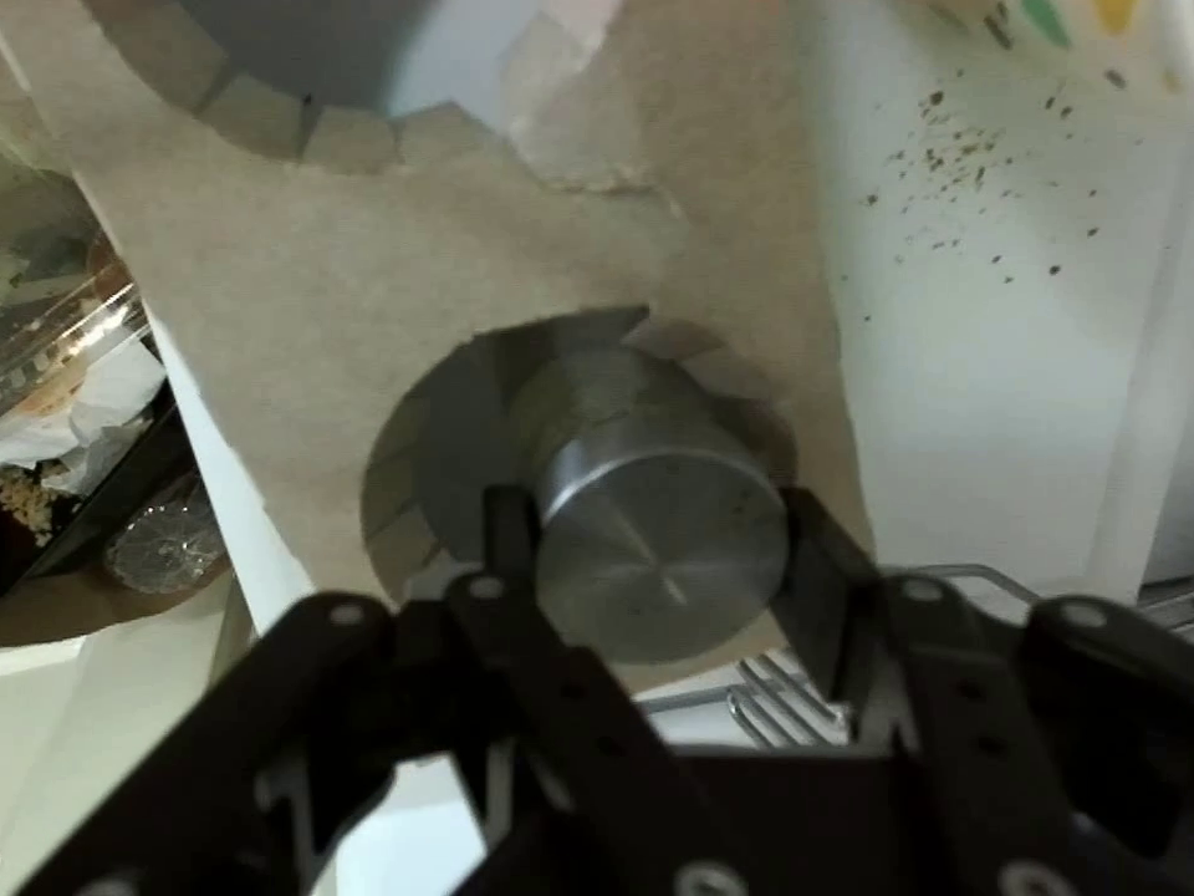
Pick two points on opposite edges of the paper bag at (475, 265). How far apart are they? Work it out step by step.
Actual span ~ 10.8 cm
Edge pixels: (148, 298), (815, 231)
Apparent span = sqrt((815 - 148)**2 + (298 - 231)**2) = 670 px
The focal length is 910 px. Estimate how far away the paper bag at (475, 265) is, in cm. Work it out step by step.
Distance = focal length * actual span / apparent span = 910 * 10.8 / 670 = 14.7 cm
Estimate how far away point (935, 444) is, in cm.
26.7
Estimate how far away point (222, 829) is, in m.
0.08
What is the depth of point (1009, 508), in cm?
28.2
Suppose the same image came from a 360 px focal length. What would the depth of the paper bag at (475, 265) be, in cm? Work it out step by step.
Distance = focal length * actual span / apparent span = 360 * 10.8 / 670 = 5.8 cm
